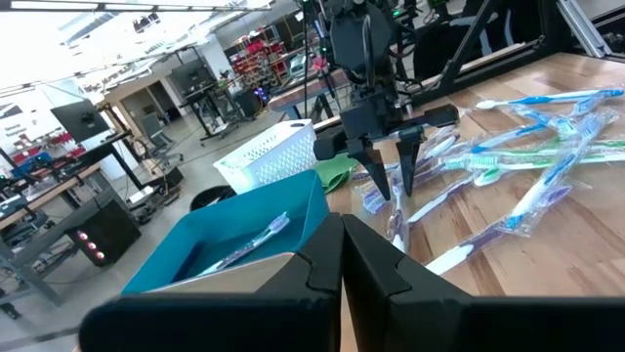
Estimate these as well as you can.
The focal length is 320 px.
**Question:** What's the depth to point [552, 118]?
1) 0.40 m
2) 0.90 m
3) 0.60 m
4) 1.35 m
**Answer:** 1

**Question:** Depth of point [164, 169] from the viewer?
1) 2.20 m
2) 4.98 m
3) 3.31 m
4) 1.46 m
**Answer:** 2

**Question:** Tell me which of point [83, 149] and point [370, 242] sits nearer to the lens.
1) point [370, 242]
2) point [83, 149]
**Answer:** 1

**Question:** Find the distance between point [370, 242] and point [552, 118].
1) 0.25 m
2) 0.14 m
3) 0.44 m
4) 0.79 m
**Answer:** 3

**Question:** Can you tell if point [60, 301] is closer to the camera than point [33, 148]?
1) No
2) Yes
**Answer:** 2

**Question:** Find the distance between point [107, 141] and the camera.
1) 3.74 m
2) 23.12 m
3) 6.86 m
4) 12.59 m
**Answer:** 1

